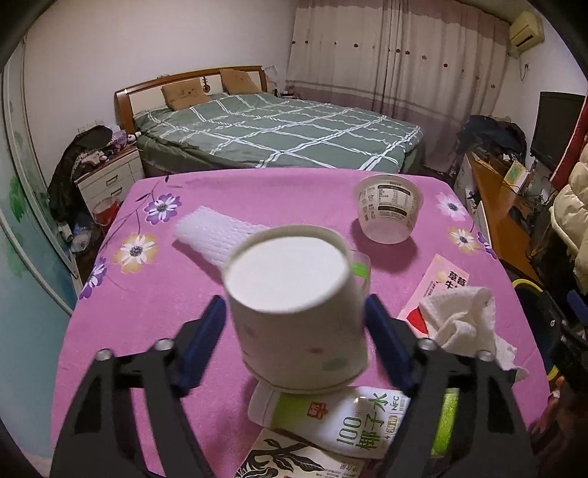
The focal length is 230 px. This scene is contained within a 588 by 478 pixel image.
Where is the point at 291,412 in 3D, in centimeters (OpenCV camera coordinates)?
(0.0, 10.3, 11.0)

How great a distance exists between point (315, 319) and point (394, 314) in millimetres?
159

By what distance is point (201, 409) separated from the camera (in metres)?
0.133

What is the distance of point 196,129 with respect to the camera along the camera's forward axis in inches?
51.68

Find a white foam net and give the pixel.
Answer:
(213, 235)

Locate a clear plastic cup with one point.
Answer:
[362, 265]

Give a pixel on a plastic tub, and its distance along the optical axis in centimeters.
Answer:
(390, 213), 23.3 centimeters

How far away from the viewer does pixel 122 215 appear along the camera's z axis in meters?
0.299

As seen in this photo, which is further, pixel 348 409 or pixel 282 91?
pixel 282 91

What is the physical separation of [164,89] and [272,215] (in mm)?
2189

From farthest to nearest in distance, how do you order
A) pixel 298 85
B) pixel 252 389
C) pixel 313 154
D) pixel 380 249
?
pixel 298 85 > pixel 313 154 > pixel 380 249 > pixel 252 389

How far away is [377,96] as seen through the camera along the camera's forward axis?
7.670 ft

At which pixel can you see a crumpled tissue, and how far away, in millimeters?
(463, 324), 109 millimeters

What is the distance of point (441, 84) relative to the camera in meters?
1.749

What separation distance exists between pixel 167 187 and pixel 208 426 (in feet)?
1.165

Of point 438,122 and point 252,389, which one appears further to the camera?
point 438,122

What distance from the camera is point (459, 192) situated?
1484 mm

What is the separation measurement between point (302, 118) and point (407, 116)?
1676 mm

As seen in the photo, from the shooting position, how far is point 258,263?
0.099m

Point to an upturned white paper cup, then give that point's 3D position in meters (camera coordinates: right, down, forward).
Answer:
(290, 279), at (0.000, 0.015, 0.089)

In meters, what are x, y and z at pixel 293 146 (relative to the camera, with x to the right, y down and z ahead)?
(0.006, -0.462, 1.015)

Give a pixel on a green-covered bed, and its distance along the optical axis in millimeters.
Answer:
(279, 129), 1269 millimeters

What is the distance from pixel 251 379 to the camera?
0.518 feet
